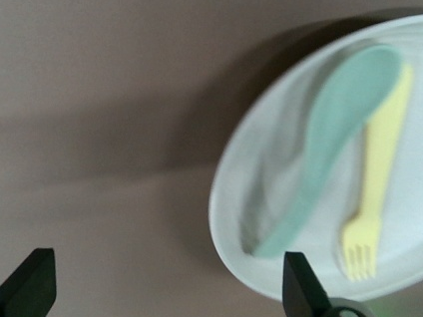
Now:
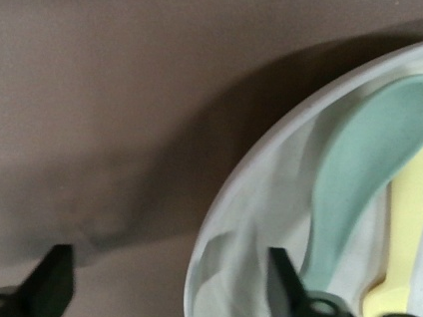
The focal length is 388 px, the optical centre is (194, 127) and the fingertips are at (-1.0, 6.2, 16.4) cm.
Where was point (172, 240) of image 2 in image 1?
[194, 170]
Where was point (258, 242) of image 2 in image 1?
[264, 173]
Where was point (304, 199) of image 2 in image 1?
[300, 140]
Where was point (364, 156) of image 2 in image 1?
[344, 105]
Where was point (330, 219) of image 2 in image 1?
[318, 154]
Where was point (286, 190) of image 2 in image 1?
[286, 132]
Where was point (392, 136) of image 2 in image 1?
[364, 91]
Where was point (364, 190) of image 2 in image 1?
[344, 131]
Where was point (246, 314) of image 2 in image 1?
[251, 231]
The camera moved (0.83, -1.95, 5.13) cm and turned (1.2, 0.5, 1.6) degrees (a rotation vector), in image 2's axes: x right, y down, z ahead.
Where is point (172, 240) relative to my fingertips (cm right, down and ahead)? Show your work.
Match in image 1: (194, 170)
Lens distortion: small
With the camera's turn undone = (194, 170) rotated by (-1.2, -0.5, -1.6) degrees = (192, 178)
Shift in y = 178 - 240 = -62 px
Pixels from centre = 178 - 127 = 51 px
Depth = (focal length * move down - pixels from centre * move ahead) / shift = (388 * (-1.95) - 51 * 5.13) / (-62) = (-756.6 - 261.63) / (-62) = -1018.23 / (-62) = 16.4 cm
Right of the camera = (x - centre x) * depth / focal length = (172 - 194) * 16.4 / 388 = -0.9 cm
Down from the camera = (y - centre y) * depth / focal length = (240 - 127) * 16.4 / 388 = 4.8 cm
From the fingertips = (right, down, depth) - fingertips = (-0.9, 4.8, 16.4) - (-1.0, 6.2, 16.4) = (0.1, -1.4, 0.0) cm
Would closing now pinch that exact spot? maybe
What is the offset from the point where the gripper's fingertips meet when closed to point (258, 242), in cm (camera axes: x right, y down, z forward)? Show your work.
Match in image 1: (264, 173)
Lens distortion: small
With the camera's turn undone = (264, 173) rotated by (-1.2, -0.5, -1.6) degrees = (262, 179)
Shift in y = 179 - 242 = -63 px
Pixels from centre = 179 - 127 = 52 px
Depth = (focal length * move down - pixels from centre * move ahead) / shift = (388 * (-1.95) - 52 * 5.13) / (-63) = (-756.6 - 266.76) / (-63) = -1023.36 / (-63) = 16.2 cm
Right of the camera = (x - centre x) * depth / focal length = (258 - 194) * 16.2 / 388 = 2.7 cm
Down from the camera = (y - centre y) * depth / focal length = (242 - 127) * 16.2 / 388 = 4.8 cm
From the fingertips = (right, down, depth) - fingertips = (2.7, 4.8, 16.2) - (-1.0, 6.2, 16.4) = (3.7, -1.4, -0.2) cm
Would closing now pinch that exact spot? maybe
